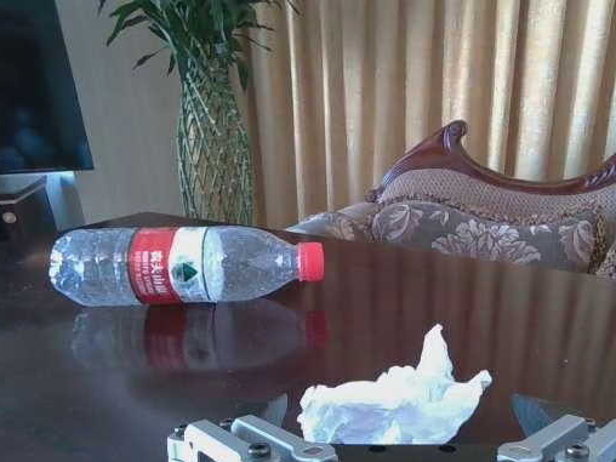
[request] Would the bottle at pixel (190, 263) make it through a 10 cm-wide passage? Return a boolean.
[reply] true
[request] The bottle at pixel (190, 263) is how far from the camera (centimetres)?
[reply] 35.8 cm
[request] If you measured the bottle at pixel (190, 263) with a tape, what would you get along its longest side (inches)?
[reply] 8.0 in
